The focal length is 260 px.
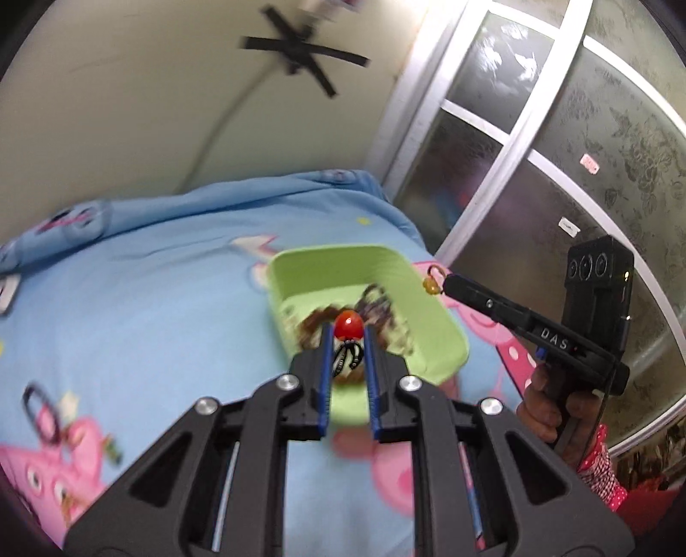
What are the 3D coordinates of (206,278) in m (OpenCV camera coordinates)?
(-0.155, 0.008, 0.265)

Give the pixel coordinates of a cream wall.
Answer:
(129, 107)

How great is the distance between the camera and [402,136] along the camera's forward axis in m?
0.52

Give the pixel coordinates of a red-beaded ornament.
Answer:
(348, 324)

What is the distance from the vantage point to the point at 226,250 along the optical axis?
0.30 m

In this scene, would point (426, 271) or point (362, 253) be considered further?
point (426, 271)

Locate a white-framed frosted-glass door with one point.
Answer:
(558, 142)

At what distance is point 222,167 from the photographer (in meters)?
0.34

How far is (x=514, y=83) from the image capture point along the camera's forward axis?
324mm

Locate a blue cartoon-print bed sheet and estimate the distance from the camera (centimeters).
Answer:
(150,300), 21.8 centimeters

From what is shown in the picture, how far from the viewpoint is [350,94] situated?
398mm

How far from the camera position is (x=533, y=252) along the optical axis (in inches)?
15.73

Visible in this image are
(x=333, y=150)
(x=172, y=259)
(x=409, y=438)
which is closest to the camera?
(x=409, y=438)

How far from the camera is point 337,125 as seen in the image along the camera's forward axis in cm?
43.7

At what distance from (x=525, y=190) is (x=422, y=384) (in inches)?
17.90

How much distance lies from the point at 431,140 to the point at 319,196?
0.28 metres

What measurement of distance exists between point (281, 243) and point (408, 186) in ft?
1.23

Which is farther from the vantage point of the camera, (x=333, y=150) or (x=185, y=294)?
(x=333, y=150)

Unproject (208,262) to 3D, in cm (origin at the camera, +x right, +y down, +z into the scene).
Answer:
(-16.1, -1.1, 27.9)

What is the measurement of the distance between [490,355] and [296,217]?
355 mm

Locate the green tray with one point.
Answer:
(433,317)

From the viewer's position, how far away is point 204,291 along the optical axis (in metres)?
0.25
